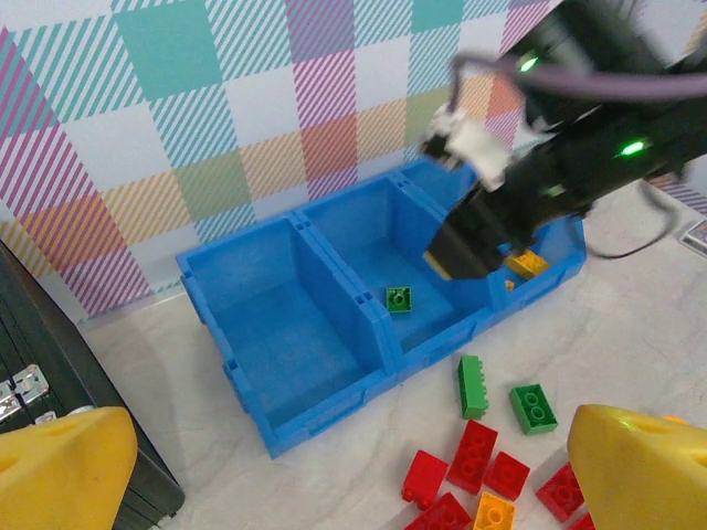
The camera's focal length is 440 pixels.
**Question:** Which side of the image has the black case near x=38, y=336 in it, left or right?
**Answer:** left

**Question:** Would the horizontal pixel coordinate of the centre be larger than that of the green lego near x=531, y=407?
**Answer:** no

